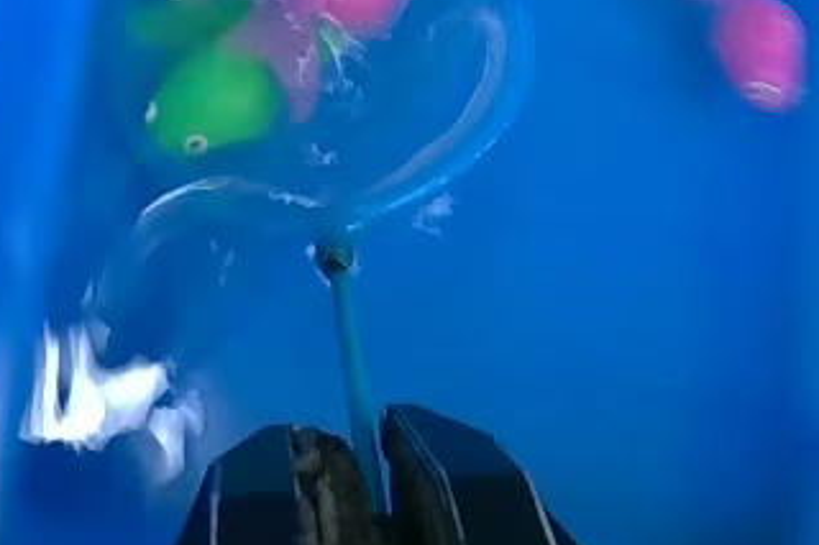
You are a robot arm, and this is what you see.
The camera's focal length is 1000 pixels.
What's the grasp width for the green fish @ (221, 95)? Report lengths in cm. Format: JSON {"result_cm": 2.0}
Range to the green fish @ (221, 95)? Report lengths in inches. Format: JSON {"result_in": 6.0}
